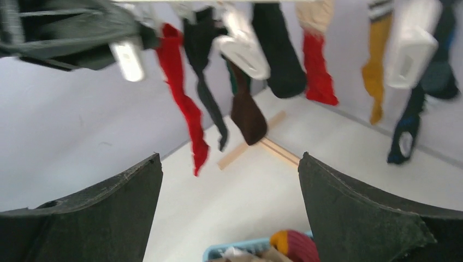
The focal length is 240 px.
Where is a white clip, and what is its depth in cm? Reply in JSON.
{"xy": [238, 46], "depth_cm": 17.3}
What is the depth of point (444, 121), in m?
0.517
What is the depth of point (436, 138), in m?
0.551
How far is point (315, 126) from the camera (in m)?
0.695
